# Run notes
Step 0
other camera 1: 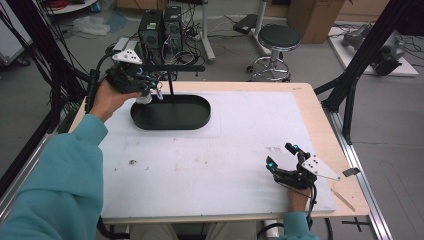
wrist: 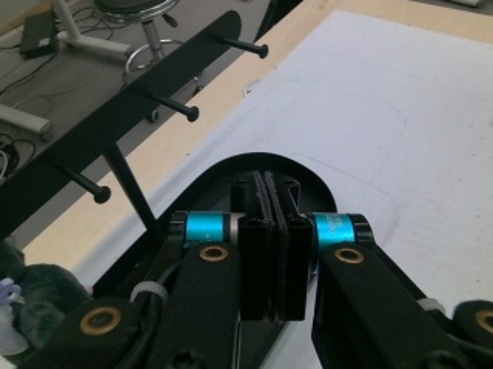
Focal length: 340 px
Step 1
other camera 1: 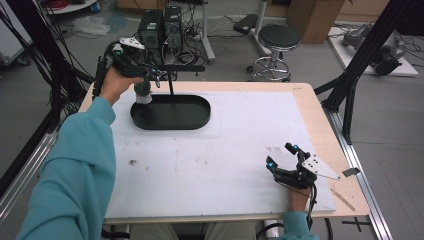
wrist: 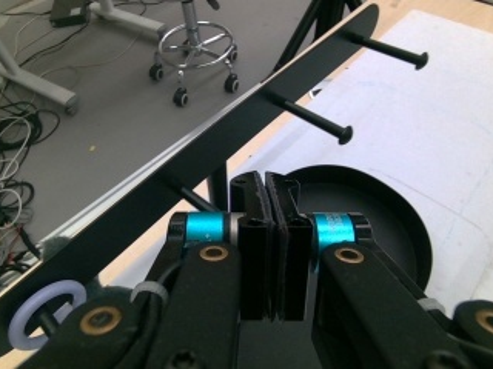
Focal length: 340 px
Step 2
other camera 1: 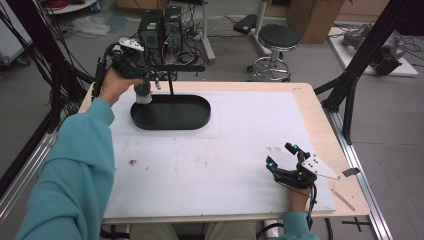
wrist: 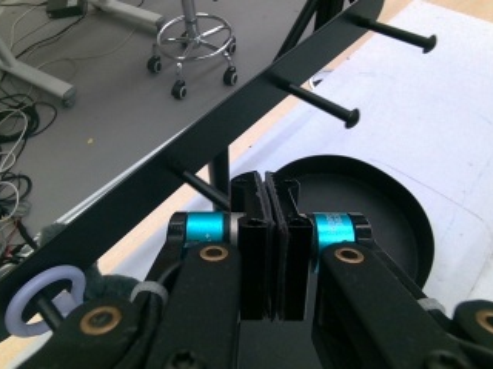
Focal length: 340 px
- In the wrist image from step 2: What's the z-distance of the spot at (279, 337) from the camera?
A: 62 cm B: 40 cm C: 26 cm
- C: 26 cm
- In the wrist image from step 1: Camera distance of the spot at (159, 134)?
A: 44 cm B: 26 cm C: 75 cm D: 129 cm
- D: 129 cm
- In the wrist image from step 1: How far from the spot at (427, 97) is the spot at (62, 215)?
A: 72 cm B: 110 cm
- B: 110 cm
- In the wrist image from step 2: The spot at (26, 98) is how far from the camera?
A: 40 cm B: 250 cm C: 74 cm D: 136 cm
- D: 136 cm
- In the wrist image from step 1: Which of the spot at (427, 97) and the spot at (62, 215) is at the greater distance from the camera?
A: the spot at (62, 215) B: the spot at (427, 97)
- A: the spot at (62, 215)
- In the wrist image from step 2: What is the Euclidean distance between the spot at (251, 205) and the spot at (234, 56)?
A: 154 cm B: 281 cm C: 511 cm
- A: 154 cm
